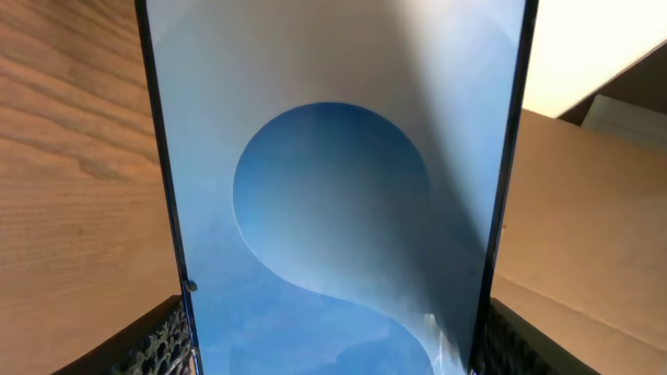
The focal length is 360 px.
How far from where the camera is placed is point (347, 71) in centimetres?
6.9

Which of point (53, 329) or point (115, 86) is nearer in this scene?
point (115, 86)

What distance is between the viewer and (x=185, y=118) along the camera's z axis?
0.242 feet

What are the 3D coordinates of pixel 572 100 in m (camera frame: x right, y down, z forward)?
(0.492, -0.180, 0.722)

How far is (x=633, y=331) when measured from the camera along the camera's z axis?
785 millimetres

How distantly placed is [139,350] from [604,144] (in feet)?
3.352

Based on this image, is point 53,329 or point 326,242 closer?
point 326,242

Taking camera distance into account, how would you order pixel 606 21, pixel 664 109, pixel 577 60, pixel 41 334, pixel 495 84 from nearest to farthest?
pixel 495 84 → pixel 41 334 → pixel 606 21 → pixel 577 60 → pixel 664 109

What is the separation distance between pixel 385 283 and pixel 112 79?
0.656 ft

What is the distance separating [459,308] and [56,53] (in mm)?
208

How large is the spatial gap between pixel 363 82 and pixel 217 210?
42 mm

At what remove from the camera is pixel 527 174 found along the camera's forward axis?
2.867ft

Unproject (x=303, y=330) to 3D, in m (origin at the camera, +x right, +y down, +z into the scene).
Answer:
(-0.008, 0.036, 0.088)

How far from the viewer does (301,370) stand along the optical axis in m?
0.092

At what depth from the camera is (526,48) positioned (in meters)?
0.066

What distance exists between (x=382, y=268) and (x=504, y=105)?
0.043 metres

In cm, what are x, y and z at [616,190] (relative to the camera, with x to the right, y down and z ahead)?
(65.7, 0.8, 80.9)

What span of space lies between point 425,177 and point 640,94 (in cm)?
92.5

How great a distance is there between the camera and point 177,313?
84 mm

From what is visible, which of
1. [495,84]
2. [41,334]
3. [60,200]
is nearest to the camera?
[495,84]

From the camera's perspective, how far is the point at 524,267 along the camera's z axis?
86.7 cm

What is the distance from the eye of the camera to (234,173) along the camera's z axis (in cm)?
7.7

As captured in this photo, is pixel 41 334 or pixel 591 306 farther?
pixel 591 306
